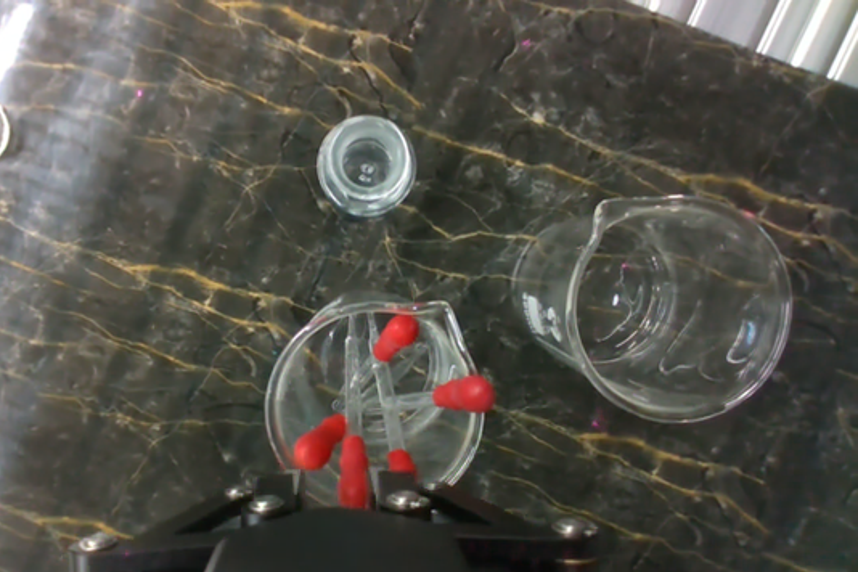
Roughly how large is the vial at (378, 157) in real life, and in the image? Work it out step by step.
Real size ≈ 4.2 cm
Endpoints: (326, 192), (407, 138)
Size in the image = √((407 − 326)² + (192 − 138)²) = 97 px
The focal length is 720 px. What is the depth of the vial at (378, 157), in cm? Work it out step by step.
Distance = focal length × real size ÷ size in the image = 720 × 4.2 ÷ 97 = 31.2 cm
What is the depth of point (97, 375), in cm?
38.8
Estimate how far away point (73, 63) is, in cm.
37.8
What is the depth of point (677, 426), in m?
0.383
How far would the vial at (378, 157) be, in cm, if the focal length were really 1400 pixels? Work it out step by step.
Distance = focal length × real size ÷ size in the image = 1400 × 4.2 ÷ 97 = 60.6 cm
